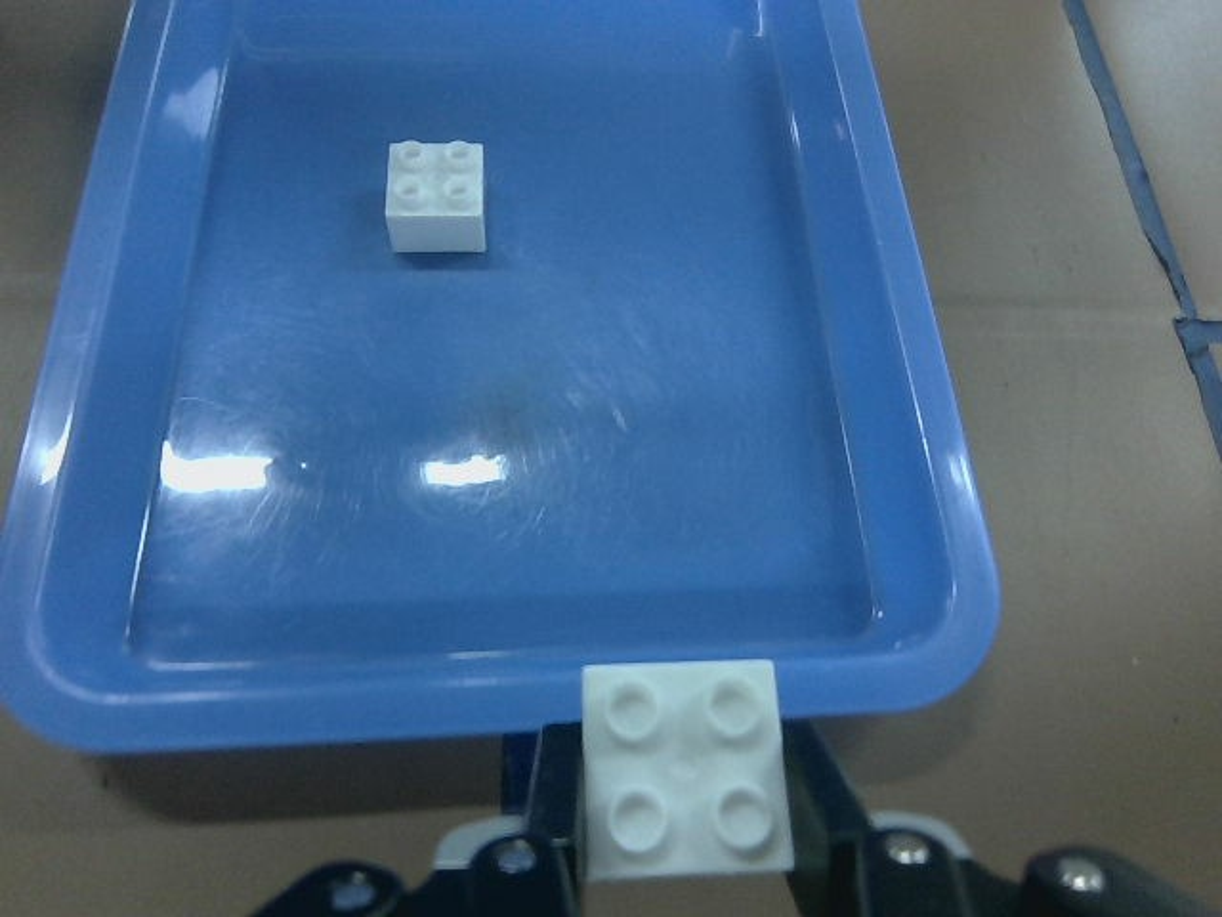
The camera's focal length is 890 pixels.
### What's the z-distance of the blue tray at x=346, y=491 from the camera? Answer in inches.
Close to 11 in.

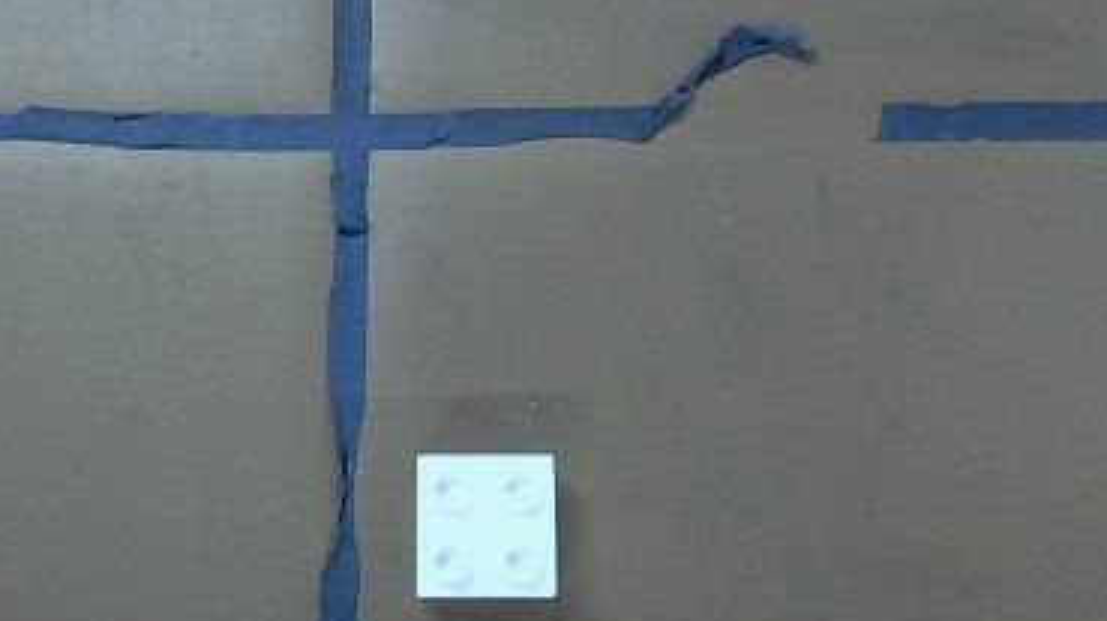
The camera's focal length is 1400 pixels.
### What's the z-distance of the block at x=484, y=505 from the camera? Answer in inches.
Close to 12 in.

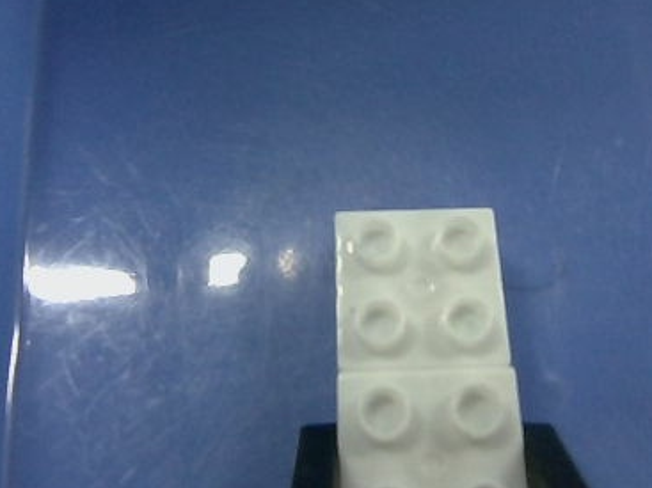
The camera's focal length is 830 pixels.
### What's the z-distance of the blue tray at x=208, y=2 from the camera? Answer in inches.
Close to 8 in.

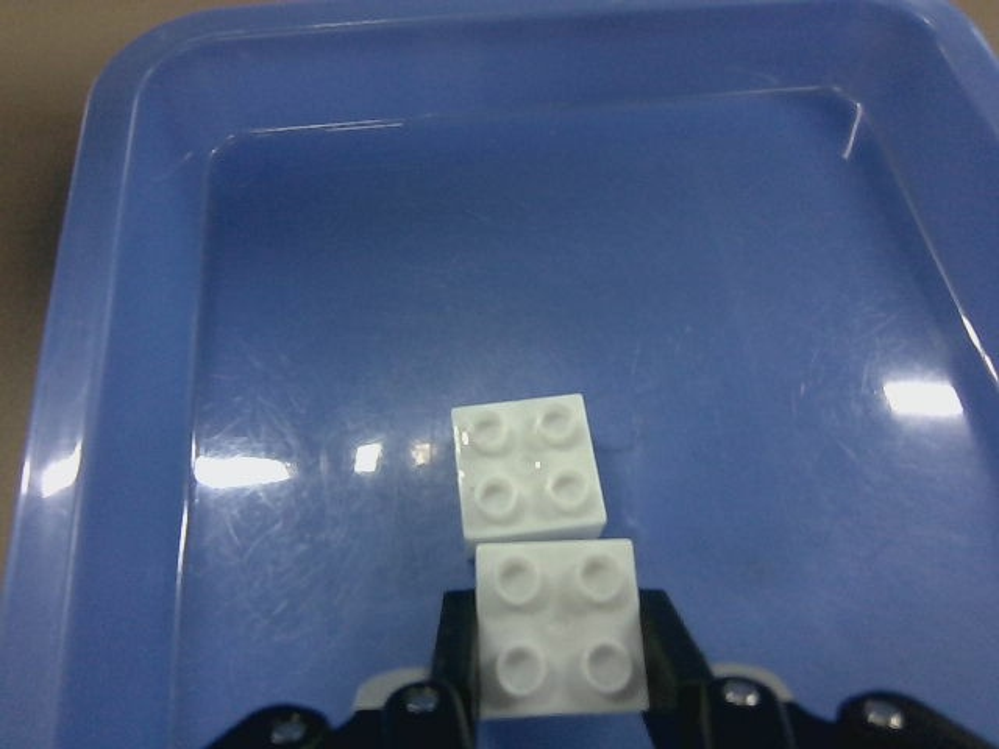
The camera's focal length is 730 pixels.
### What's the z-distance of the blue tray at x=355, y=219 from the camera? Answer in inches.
Close to 9 in.

